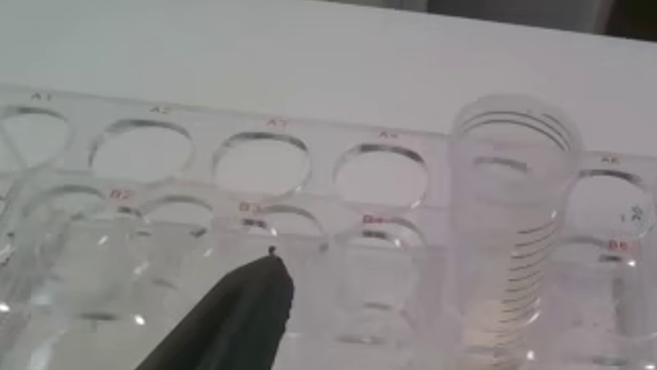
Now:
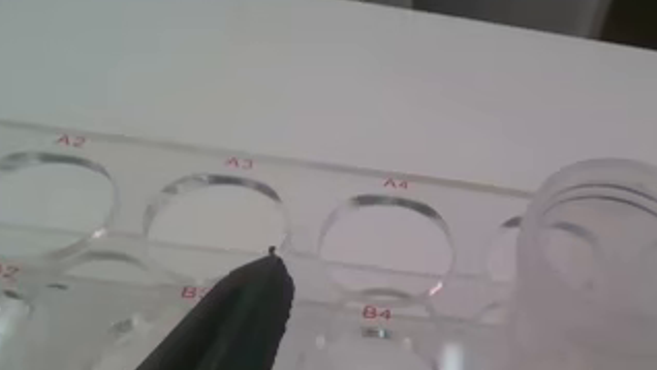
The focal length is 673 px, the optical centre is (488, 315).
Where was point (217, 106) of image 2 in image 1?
[256, 94]
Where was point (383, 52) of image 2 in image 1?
[389, 48]
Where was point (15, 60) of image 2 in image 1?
[99, 64]
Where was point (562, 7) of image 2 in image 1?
[569, 6]
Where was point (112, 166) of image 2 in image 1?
[189, 127]
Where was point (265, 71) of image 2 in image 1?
[293, 66]
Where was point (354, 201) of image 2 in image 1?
[359, 148]
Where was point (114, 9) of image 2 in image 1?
[173, 20]
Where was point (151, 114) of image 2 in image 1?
[205, 102]
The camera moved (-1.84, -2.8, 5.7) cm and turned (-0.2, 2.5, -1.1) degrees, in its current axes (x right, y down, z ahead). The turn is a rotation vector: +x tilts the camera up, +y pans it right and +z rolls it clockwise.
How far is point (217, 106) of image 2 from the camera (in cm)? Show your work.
Same point in image 1: (256, 94)
Lens distortion: small
Without the rotation = (256, 94) rotated by (0.2, -2.5, 1.1) degrees = (227, 83)
Disparity in y = 83 - 106 = -23 px
Pixels from centre = 83 - 315 = -232 px
Depth = (focal length * move down - pixels from centre * move ahead) / disparity = (673 * (-2.8) - (-232) * 5.7) / (-23) = (-1884.4 - (-1322.4)) / (-23) = -562 / (-23) = 24.4 cm
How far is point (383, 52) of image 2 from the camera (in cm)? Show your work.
Same point in image 1: (389, 48)
Lens distortion: small
Without the rotation = (389, 48) rotated by (0.2, -2.5, 1.1) degrees = (364, 41)
Disparity in x = 364 - 383 = -19 px
Pixels from centre = 364 - 488 = -124 px
Depth = (focal length * move right - pixels from centre * move ahead) / disparity = (673 * (-1.84) - (-124) * 5.7) / (-19) = (-1238.32 - (-706.8)) / (-19) = -531.52 / (-19) = 28.0 cm
